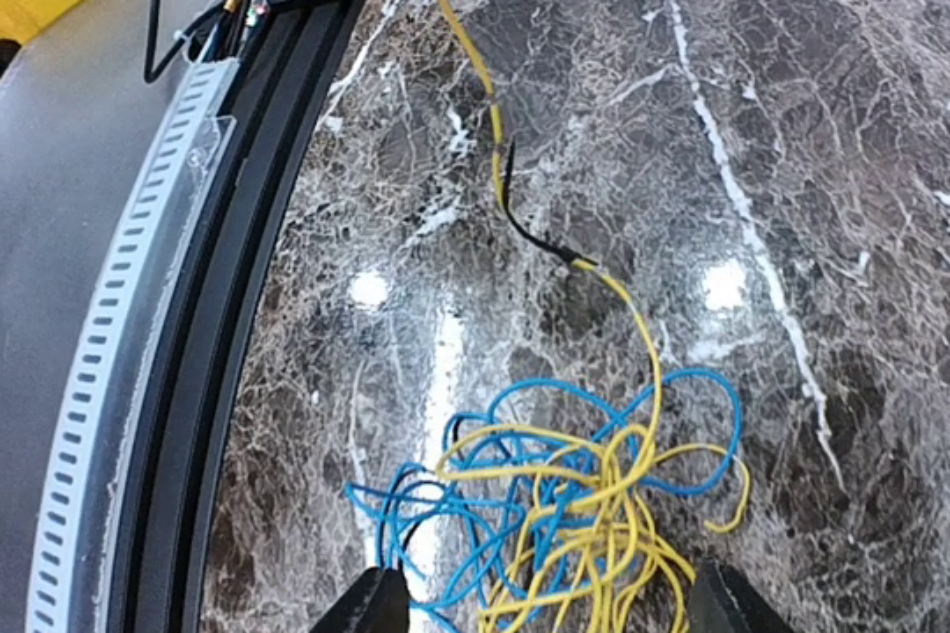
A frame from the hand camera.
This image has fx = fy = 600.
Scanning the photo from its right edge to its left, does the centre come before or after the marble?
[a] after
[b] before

a

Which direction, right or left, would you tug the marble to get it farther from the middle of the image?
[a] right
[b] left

a

